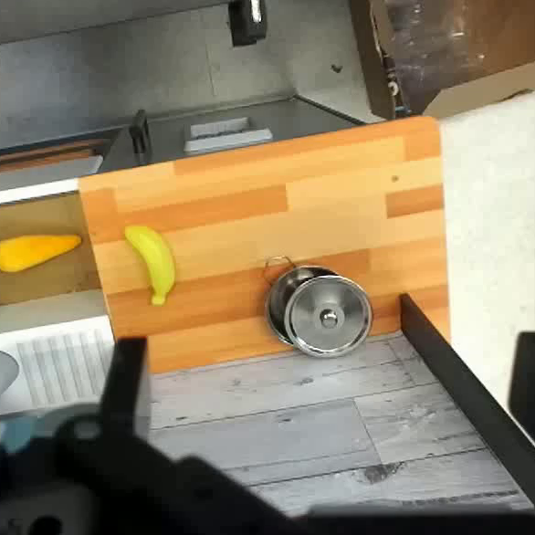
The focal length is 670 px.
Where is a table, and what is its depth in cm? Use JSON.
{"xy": [220, 216], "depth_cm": 74.4}
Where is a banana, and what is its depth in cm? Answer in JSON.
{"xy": [152, 262], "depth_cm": 73.9}
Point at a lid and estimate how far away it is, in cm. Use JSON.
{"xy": [329, 315], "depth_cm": 73.9}
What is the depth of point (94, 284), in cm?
88.9
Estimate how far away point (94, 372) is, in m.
0.811
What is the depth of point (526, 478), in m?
0.500
